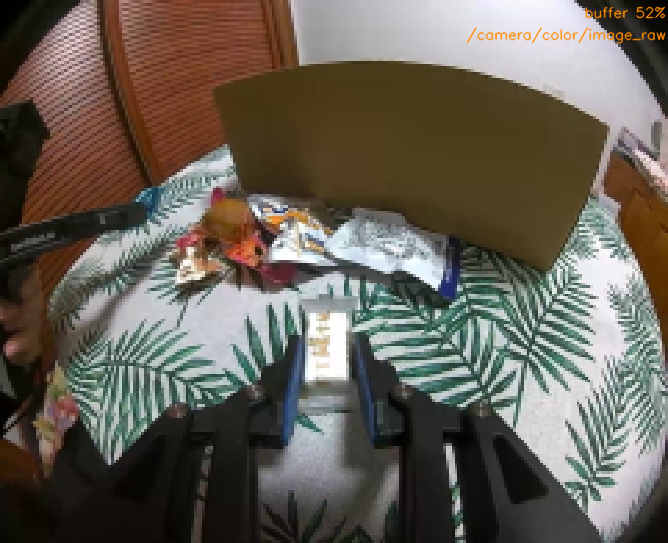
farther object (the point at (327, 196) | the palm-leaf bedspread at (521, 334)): The point at (327, 196).
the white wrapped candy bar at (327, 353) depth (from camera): 11.5cm.
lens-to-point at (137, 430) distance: 9.8cm.
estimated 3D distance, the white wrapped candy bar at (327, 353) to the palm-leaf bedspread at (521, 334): 11.8cm.
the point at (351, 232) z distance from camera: 16.8cm.
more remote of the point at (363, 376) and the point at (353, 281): The point at (353, 281).
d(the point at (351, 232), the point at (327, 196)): 6.2cm.
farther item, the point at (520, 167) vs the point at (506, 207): The point at (506, 207).
